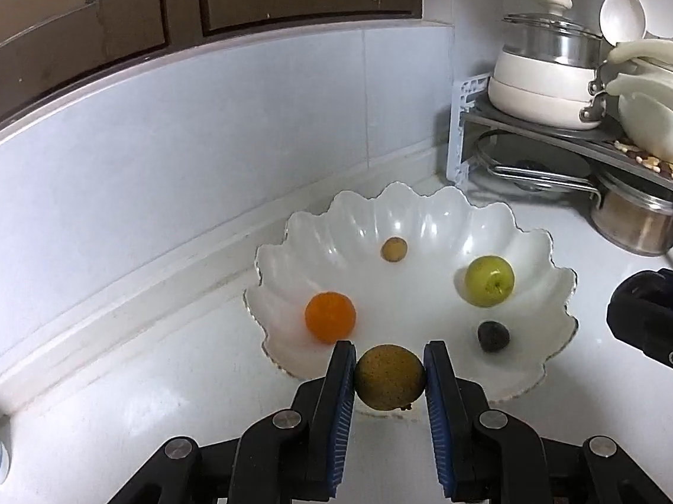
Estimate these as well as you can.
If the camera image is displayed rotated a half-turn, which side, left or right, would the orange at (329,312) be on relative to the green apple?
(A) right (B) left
A
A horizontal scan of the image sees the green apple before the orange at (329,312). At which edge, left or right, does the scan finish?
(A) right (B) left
B
